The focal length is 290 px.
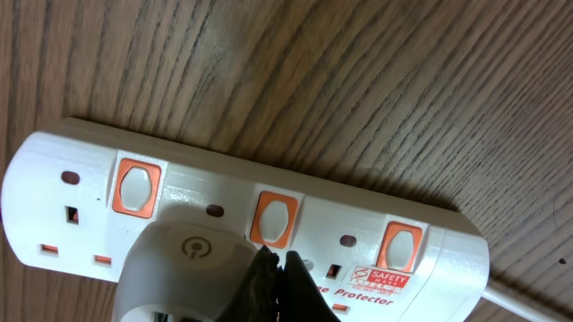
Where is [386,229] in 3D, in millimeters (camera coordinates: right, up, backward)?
(42, -29, -119)

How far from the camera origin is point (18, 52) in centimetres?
11.3

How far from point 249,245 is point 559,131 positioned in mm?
138

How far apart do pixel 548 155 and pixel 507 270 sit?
7.0 cm

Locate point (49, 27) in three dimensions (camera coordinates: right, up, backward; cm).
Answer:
(-8.9, 5.0, -10.9)

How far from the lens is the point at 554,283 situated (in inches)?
6.33

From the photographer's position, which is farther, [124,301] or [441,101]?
[441,101]

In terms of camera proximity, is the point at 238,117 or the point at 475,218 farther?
the point at 475,218

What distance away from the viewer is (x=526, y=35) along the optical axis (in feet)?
0.35

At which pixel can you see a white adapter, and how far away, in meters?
(183, 267), 0.088 meters

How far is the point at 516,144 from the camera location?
4.94 inches

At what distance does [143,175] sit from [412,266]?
0.378 ft

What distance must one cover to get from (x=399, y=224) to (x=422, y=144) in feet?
0.12

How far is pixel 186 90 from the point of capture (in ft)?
0.39

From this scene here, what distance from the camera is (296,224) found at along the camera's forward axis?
0.385 ft

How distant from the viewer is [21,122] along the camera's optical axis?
0.412 feet

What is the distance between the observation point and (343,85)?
116mm

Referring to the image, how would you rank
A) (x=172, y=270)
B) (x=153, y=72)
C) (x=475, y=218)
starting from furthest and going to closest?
1. (x=475, y=218)
2. (x=153, y=72)
3. (x=172, y=270)
